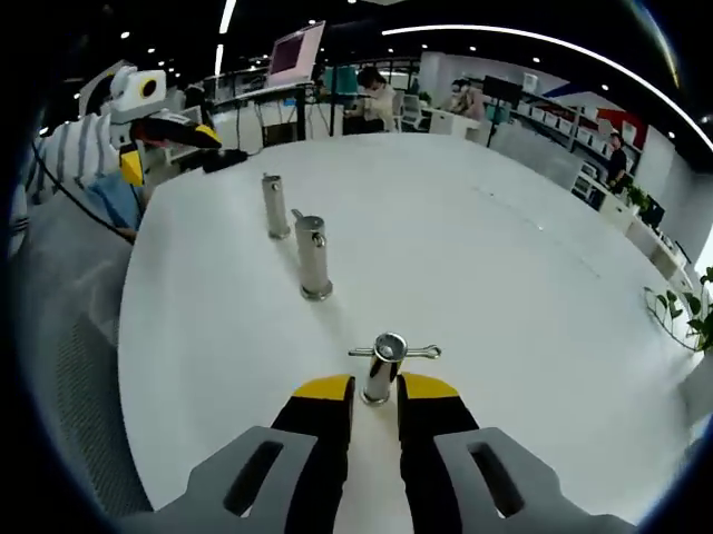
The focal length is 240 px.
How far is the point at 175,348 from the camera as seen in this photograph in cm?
13.0

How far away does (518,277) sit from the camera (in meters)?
0.224

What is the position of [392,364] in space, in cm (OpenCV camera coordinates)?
(1.0, 3.8, 9.0)

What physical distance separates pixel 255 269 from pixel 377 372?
0.156 metres

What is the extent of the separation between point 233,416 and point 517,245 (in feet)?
1.146

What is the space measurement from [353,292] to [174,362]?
0.158m

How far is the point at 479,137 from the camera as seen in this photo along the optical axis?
3.048 m

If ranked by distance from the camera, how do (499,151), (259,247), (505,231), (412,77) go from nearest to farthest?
1. (259,247)
2. (505,231)
3. (499,151)
4. (412,77)

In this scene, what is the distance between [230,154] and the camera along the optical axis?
422 mm

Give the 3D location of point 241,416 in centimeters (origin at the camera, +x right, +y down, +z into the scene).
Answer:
(-7.7, 8.8, 10.9)

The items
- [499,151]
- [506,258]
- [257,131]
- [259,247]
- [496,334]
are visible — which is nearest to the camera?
[496,334]

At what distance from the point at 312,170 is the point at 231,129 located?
67.16 inches

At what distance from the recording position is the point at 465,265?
0.229 m

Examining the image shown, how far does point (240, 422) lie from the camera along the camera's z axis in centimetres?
10.6

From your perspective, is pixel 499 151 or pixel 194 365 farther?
pixel 499 151

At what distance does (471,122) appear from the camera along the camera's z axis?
2808mm

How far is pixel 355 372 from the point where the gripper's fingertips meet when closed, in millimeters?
21

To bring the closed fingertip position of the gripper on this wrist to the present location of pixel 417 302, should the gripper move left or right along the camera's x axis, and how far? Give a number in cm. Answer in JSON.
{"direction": "right", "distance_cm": 3.6}

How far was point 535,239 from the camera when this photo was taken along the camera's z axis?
292mm

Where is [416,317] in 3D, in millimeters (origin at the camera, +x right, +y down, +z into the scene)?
(37, 35, 178)

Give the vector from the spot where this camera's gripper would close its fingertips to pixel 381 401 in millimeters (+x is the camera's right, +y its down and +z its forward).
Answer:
(4, 16, 1)

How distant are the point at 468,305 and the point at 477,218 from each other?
6.87 inches

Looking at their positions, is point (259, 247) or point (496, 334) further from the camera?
point (259, 247)

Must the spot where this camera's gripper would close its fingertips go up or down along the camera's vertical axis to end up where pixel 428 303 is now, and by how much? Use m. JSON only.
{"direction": "up", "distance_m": 0.036}

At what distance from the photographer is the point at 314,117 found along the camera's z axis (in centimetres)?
167.2

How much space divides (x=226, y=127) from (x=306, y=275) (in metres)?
1.986

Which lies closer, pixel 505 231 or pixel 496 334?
pixel 496 334
